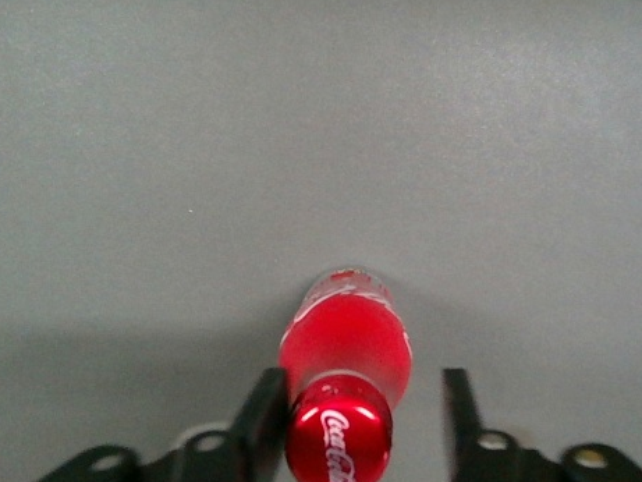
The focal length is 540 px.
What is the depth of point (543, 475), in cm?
10.2
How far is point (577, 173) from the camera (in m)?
0.322
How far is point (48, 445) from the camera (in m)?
0.302
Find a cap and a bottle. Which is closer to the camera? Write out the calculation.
Cap: at (340, 425), depth ≈ 12.8 cm
Bottle: at (344, 346), depth ≈ 16.9 cm
Comparison: 12.8 < 16.9
Answer: cap
